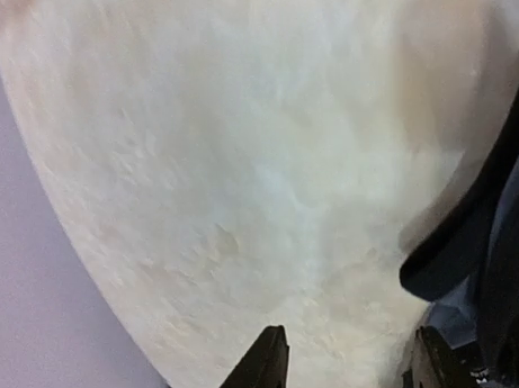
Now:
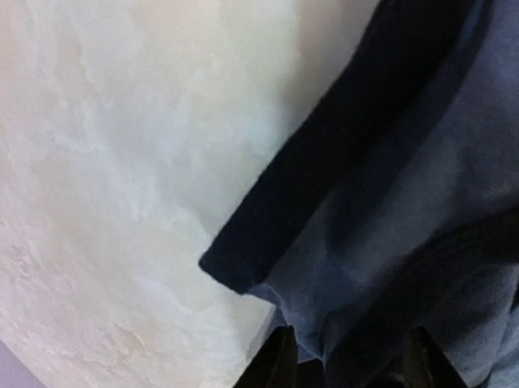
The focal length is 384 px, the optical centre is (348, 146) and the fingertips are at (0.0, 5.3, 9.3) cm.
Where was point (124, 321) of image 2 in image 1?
[228, 220]
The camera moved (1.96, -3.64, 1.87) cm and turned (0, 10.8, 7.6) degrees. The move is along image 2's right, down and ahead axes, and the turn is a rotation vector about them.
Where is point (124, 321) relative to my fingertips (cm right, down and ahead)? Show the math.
Same point in image 1: (228, 220)
Lens distortion: too large to triangulate
Depth ≈ 14.8 cm
Right of the camera ≈ -10.6 cm
Down from the camera ≈ 8.3 cm
From the fingertips = (right, down, depth) − fingertips = (-10.6, 8.3, 14.8) − (0.0, 5.3, 9.3) = (-10.6, 3.0, 5.5) cm
Would closing now pinch that exact spot? no
